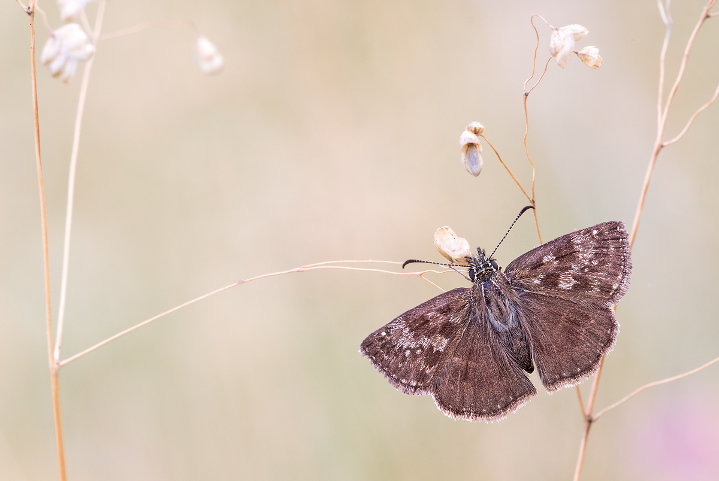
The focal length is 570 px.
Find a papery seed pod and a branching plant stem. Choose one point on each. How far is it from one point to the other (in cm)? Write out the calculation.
Papery seed pod: at (66, 51), depth ≈ 5.2 cm
Branching plant stem: at (248, 280), depth ≈ 5.7 cm
Offset across the image ≈ 2.7 cm
Depth offset = 5.7 - 5.2 = 0.5 cm
Distance = sqrt(offset across the image^2 + depth offset^2) = sqrt(2.7^2 + 0.5^2) = 2.7 cm
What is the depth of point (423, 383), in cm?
6.8
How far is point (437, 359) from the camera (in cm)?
6.9
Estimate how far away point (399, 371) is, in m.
0.07
